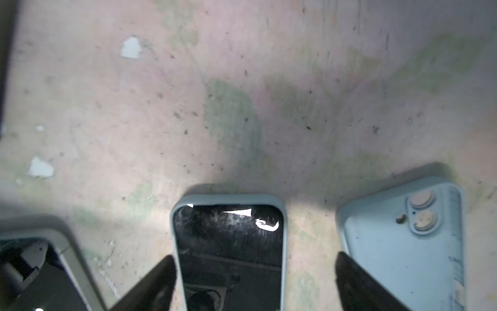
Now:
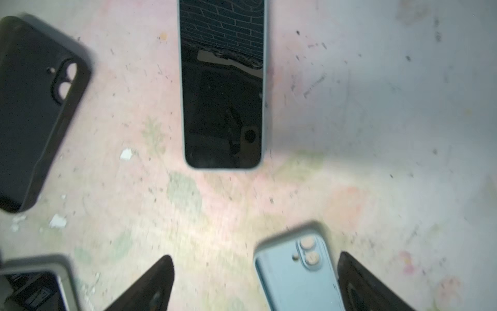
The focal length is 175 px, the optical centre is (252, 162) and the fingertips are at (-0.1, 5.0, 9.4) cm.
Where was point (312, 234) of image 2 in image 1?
[434, 183]
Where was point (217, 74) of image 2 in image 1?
out of view
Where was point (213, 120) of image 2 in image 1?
out of view
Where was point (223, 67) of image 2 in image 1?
out of view
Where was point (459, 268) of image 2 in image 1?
out of view
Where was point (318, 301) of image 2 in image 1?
[422, 278]
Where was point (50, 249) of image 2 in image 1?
[39, 209]
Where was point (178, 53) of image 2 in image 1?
out of view
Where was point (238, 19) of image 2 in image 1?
out of view
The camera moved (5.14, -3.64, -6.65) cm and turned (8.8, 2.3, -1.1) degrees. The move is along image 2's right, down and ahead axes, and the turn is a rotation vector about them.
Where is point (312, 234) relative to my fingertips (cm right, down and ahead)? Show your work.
Match in image 1: (434, 183)
Lens distortion: small
With the camera's turn undone = (434, 183) rotated by (-8.8, -2.3, 1.1) degrees = (425, 213)
Parallax in x = 425 - 312 = 113 px
Pixels from centre = 425 - 252 = 173 px
Depth = (focal length × move right - pixels from centre × move ahead) / parallax = (175 × 5.14 - 173 × (-6.65)) / 113 = (899.5 - (-1150.45)) / 113 = 2049.95 / 113 = 18.1 cm
Right of the camera ≈ 6.1 cm
Down from the camera ≈ 6.9 cm
Offset = (right, down, depth) - fingertips = (6.1, 6.9, 18.1) - (-0.1, 5.0, 9.4) = (6.2, 1.9, 8.7) cm
If I closed now, would that point be between the fingertips? no
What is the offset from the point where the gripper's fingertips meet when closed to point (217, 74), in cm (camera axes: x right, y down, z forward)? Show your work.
Match in image 1: out of view, so can't triangulate
Depth ≈ 15.2 cm
Right of the camera ≈ -3.1 cm
Down from the camera ≈ -7.2 cm
Offset = (right, down, depth) - fingertips = (-3.1, -7.2, 15.2) - (-0.1, 5.0, 9.4) = (-3.0, -12.2, 5.8) cm
If I closed now, would that point be between the fingertips? no
